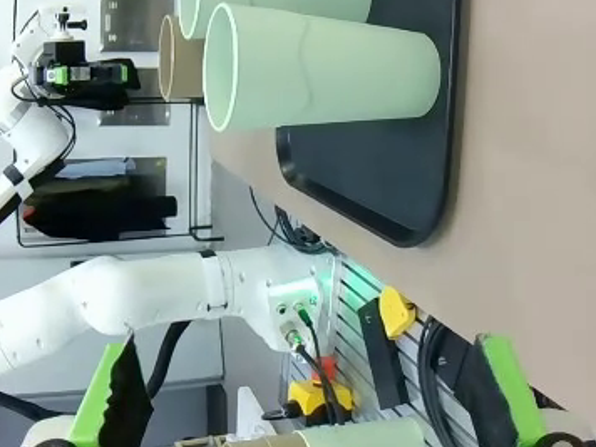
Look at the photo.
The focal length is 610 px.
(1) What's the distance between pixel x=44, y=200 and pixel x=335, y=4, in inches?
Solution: 146.2 in.
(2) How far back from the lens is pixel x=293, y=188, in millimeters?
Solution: 675 mm.
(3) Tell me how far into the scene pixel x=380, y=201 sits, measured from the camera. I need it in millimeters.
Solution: 522 mm.
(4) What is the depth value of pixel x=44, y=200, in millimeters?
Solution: 3790 mm.
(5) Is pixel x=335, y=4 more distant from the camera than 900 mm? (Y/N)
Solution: N.
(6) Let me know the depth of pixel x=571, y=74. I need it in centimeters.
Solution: 31.1 cm.
